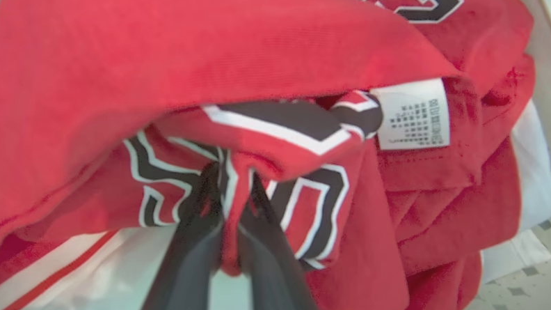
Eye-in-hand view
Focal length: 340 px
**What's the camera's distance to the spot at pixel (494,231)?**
roughly 0.161 metres

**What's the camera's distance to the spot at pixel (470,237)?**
roughly 0.161 metres

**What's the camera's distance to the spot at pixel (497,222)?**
roughly 0.161 metres

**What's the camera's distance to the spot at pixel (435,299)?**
roughly 0.161 metres

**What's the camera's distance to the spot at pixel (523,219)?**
roughly 0.165 metres

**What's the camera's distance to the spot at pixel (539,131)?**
roughly 0.179 metres

